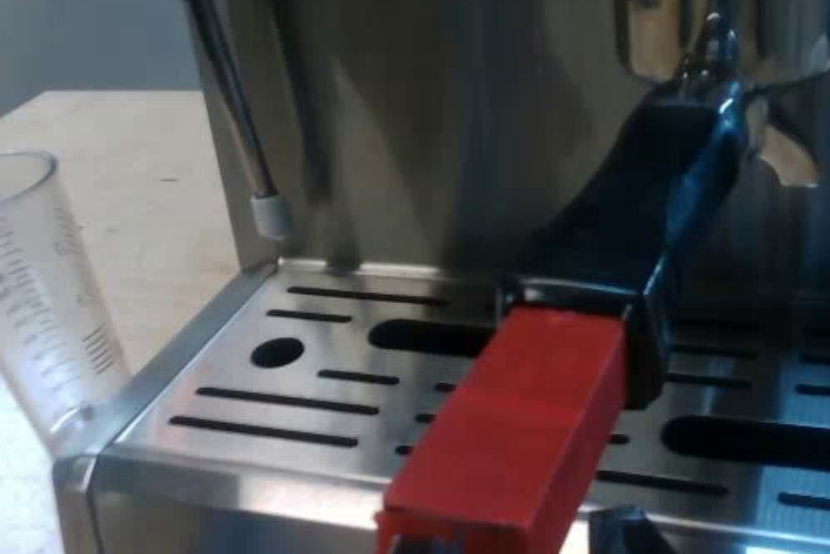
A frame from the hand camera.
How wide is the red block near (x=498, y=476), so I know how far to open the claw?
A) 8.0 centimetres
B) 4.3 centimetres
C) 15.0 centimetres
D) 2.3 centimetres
D)
